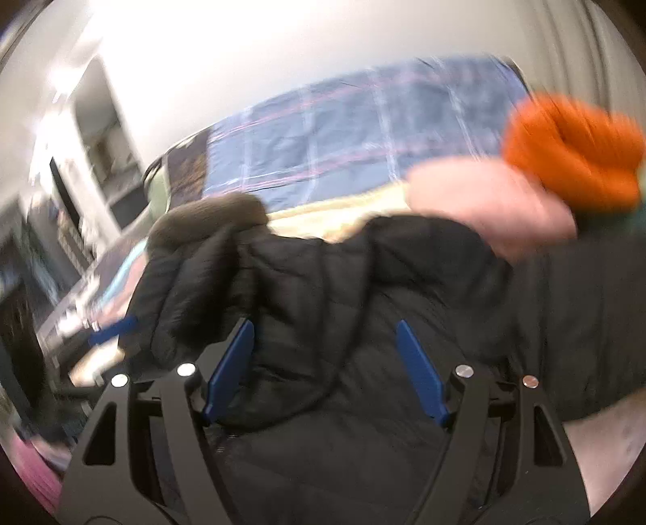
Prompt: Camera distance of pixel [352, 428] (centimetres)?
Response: Pixel [352, 428] sits about 13.9 centimetres away.

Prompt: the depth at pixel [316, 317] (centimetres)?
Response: It's about 20.5 centimetres away.

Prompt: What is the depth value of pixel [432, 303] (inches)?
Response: That's 7.6 inches.

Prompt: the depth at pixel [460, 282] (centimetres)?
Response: Roughly 18.6 centimetres from the viewpoint.

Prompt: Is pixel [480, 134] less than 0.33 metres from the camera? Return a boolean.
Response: false

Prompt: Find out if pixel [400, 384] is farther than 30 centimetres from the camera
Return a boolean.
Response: false

